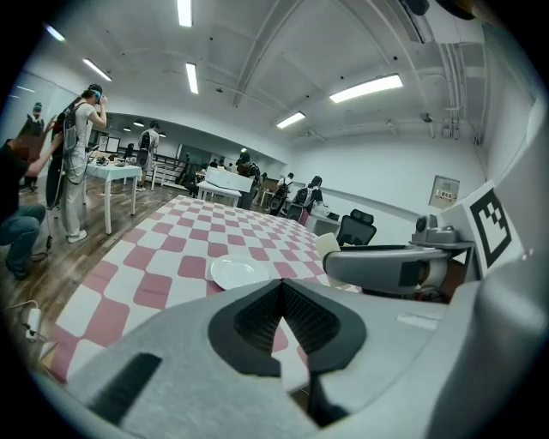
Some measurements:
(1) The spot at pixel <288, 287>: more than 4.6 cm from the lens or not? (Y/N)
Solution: Y
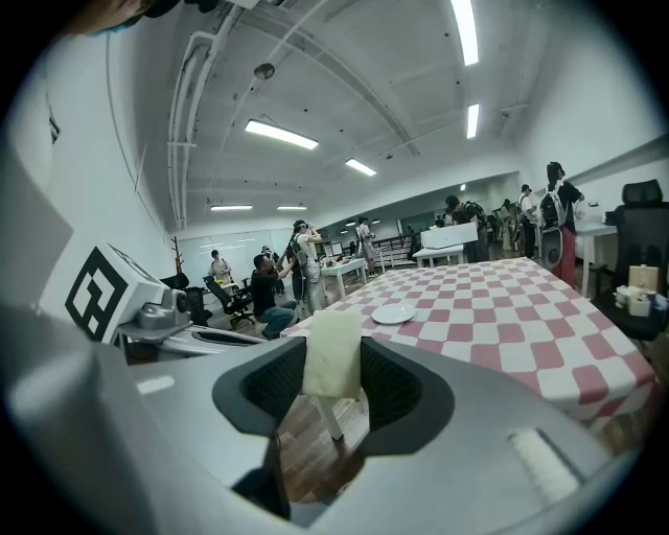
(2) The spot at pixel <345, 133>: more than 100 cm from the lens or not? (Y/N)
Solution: Y
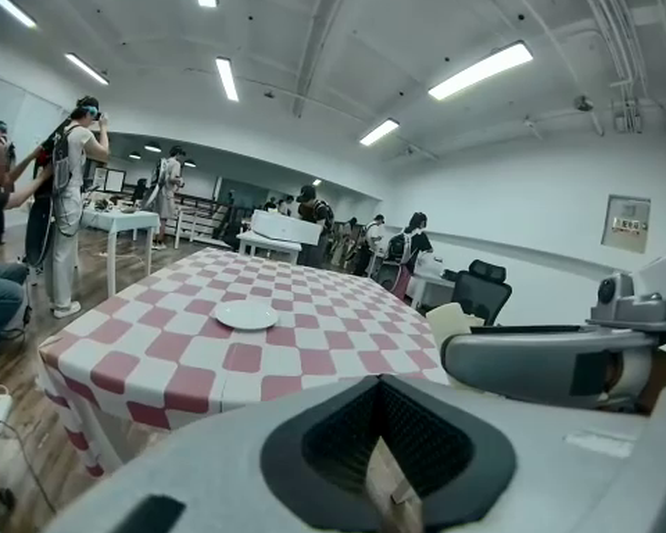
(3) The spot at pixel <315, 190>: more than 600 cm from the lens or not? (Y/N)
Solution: N
